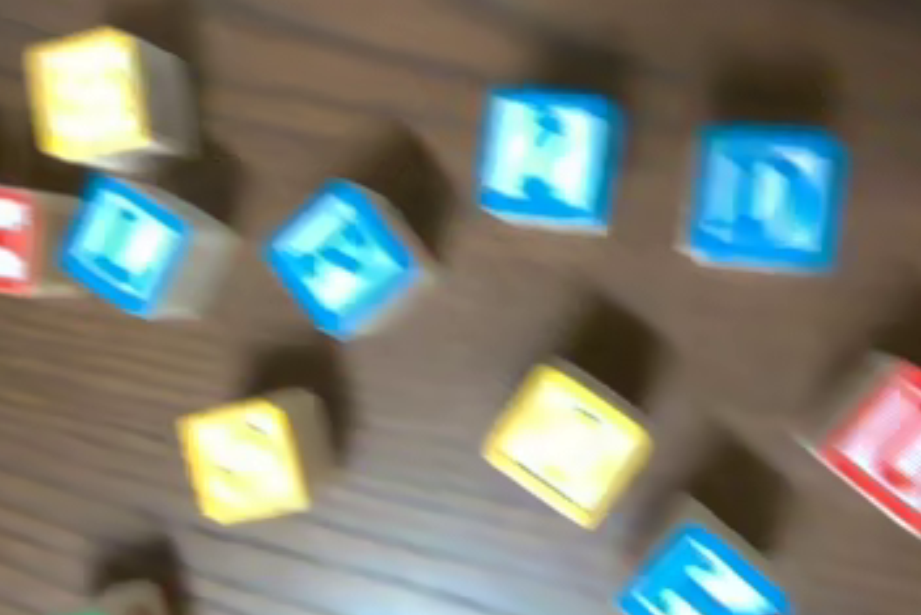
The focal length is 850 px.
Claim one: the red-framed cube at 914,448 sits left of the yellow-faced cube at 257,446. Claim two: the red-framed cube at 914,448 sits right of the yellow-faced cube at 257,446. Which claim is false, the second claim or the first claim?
The first claim

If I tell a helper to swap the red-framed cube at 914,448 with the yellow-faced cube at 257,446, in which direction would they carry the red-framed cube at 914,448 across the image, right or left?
Left

